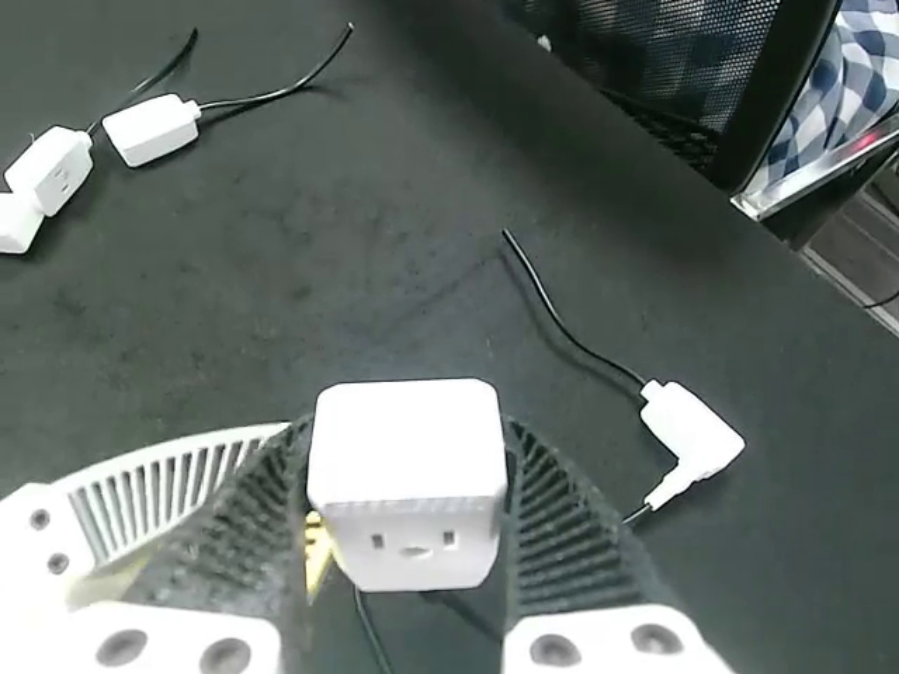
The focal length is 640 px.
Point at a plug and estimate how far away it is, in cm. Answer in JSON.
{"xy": [155, 127], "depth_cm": 40.6}
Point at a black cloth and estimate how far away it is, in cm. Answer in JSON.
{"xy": [313, 249], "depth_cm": 39.7}
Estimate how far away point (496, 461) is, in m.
0.111
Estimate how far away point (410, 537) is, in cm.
12.0
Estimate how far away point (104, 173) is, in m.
0.408
